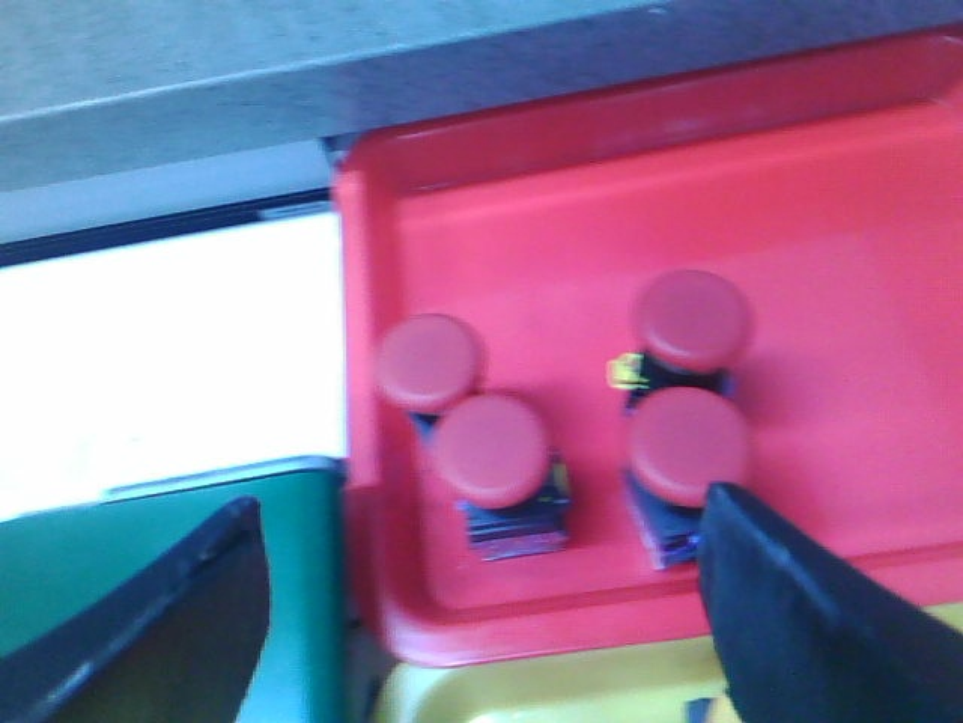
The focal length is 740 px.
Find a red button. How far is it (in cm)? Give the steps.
Pixel: (686, 430)
Edge pixels: (629, 447), (748, 447)
Size in pixels = 748 − 629 = 119 px
Actual size ≈ 3.4 cm
Distance = focal length × actual size ÷ size in pixels = 740 × 3.4 ÷ 119 = 21.1 cm
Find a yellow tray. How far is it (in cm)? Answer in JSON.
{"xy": [634, 684], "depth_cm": 25.8}
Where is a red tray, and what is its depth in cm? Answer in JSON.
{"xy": [801, 176], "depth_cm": 36.6}
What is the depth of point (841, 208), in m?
0.354
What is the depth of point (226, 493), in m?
0.245
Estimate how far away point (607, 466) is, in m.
0.303
